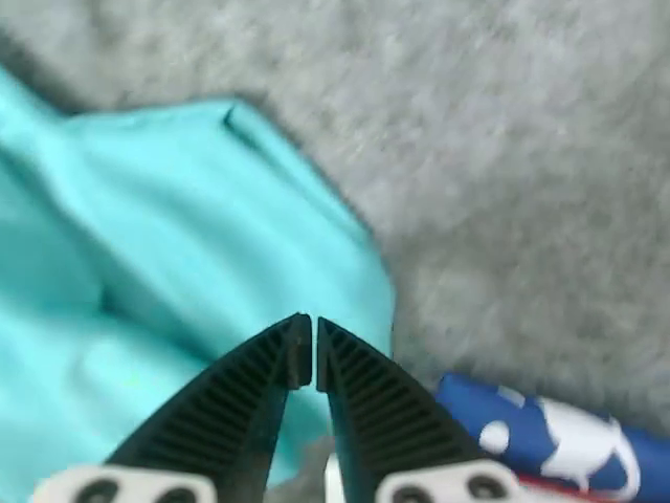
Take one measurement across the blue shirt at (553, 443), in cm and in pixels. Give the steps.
True span ≈ 2.6 cm
Edge pixels: (542, 479), (566, 405)
Span in the image = √((566 - 542)² + (479 - 405)²) = 78 px
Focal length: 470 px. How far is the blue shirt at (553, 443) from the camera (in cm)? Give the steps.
Depth = focal length · true span / span in the image = 470 · 2.6 / 78 = 15.7 cm
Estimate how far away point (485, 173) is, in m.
0.14
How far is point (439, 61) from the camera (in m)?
0.13
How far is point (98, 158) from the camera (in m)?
0.14
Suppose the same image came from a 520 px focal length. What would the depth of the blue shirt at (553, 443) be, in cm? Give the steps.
Depth = focal length · true span / span in the image = 520 · 2.6 / 78 = 17.3 cm
